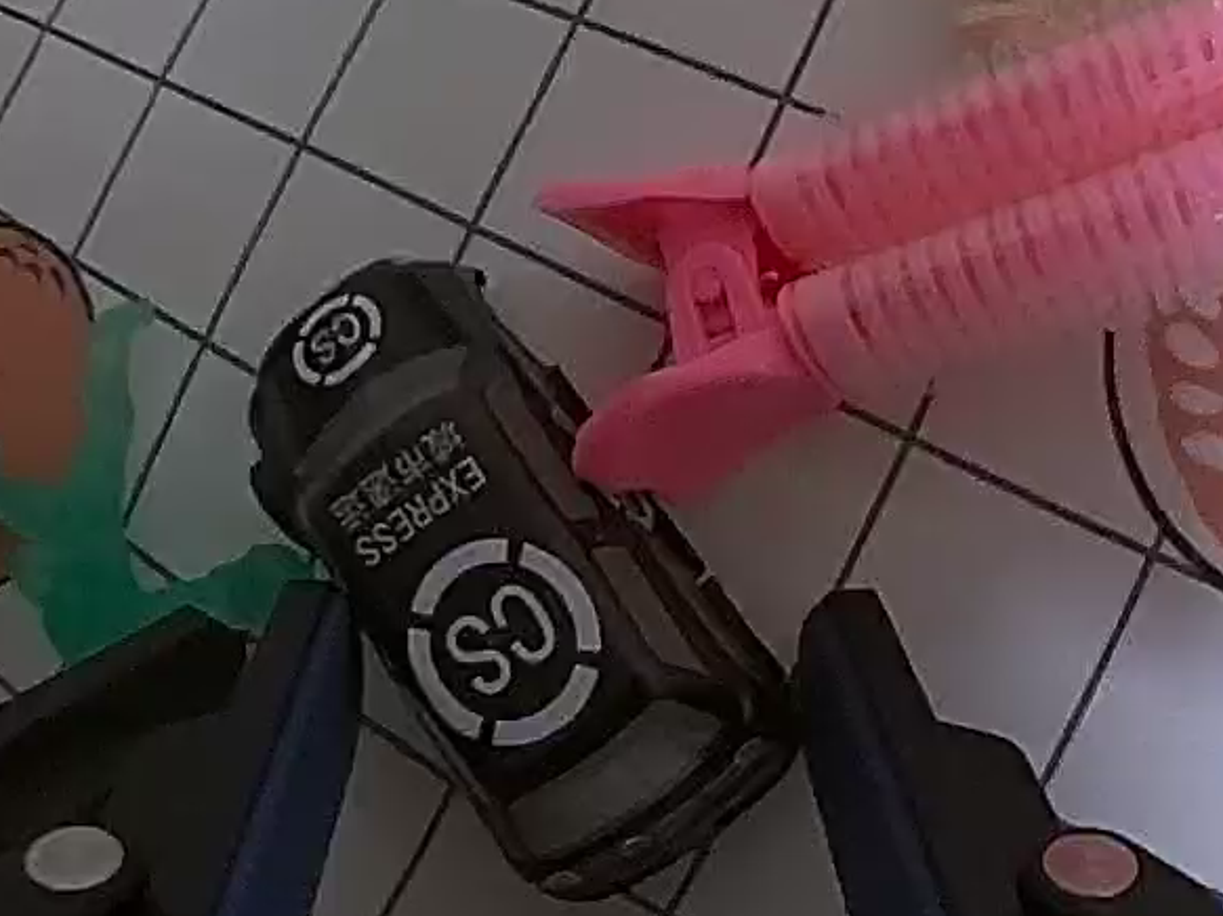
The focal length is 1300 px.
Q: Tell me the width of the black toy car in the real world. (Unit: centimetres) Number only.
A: 2.4
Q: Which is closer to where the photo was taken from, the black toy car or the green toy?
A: black toy car
